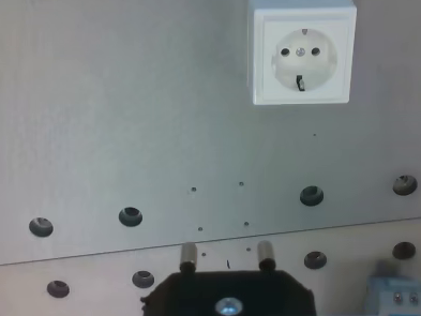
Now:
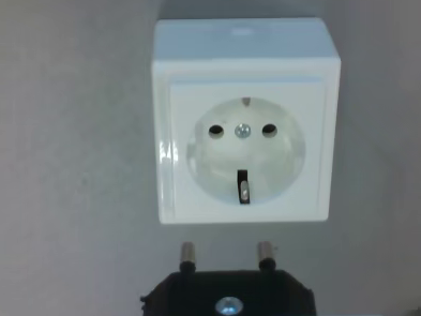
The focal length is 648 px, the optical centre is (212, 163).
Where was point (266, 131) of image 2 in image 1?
[313, 52]
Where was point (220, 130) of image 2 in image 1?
[287, 51]
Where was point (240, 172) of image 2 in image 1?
[298, 76]
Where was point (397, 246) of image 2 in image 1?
[391, 133]
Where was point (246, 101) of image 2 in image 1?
[305, 31]
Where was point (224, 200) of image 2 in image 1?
[291, 89]
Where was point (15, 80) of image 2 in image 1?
[164, 27]
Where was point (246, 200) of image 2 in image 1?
[303, 89]
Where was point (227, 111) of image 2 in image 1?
[292, 39]
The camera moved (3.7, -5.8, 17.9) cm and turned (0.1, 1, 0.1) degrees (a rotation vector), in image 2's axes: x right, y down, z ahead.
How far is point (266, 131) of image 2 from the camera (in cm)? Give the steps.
Match in image 1: (313, 52)
Lens distortion: small
With the camera's turn undone = (313, 52) rotated by (-0.1, -1, -0.1) degrees = (301, 53)
Parallax in y = 53 − 131 = -78 px
Pixels from centre = 53 − 163 = -110 px
Depth = (focal length × move down − pixels from centre × move ahead) / parallax = (648 × (-5.8) − (-110) × 17.9) / (-78) = (-3758.4 − (-1969)) / (-78) = -1789.4 / (-78) = 22.9 cm
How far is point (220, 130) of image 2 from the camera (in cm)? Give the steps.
Match in image 1: (287, 51)
Lens distortion: small
With the camera's turn undone = (287, 51) rotated by (-0.1, -1, -0.1) degrees = (275, 52)
Parallax in y = 52 − 130 = -78 px
Pixels from centre = 52 − 163 = -111 px
Depth = (focal length × move down − pixels from centre × move ahead) / parallax = (648 × (-5.8) − (-111) × 17.9) / (-78) = (-3758.4 − (-1986.9)) / (-78) = -1771.5 / (-78) = 22.7 cm
